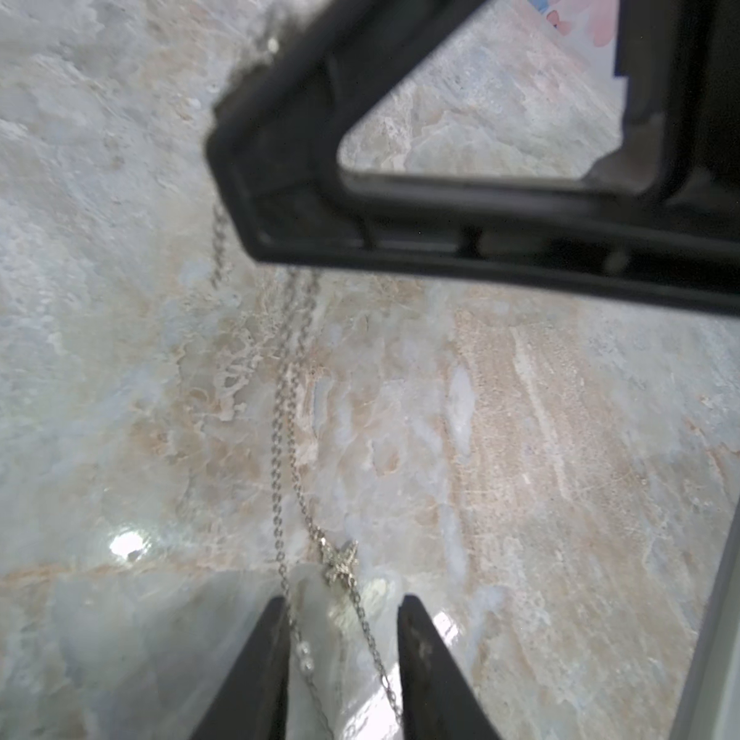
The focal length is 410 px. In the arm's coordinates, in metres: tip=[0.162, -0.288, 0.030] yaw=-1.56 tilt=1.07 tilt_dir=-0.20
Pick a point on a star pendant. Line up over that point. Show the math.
Star pendant: pixel (339, 560)
Spot straight below the gripper: (318, 616)
Error right in the picture ≈ 0.006 m
Error up in the picture ≈ 0.013 m
Picture right, in the arm's axes = (cos(yaw), sin(yaw)) = (cos(-1.56), sin(-1.56)) = (0.011, -1.000)
Picture up, in the arm's axes = (-sin(yaw), cos(yaw)) = (1.000, 0.011)
Move = error right × picture right + error up × picture up = 0.006 × (0.011, -1.000) + 0.013 × (1.000, 0.011) = (0.013, -0.006) m
Target = tip + move = (0.162, -0.288) + (0.013, -0.006) = (0.175, -0.294) m
Distance to move = √(0.013² + (-0.006)²) = 0.014 m
Already lined up (within 0.02 m)? 0.014 < 0.02, so yes
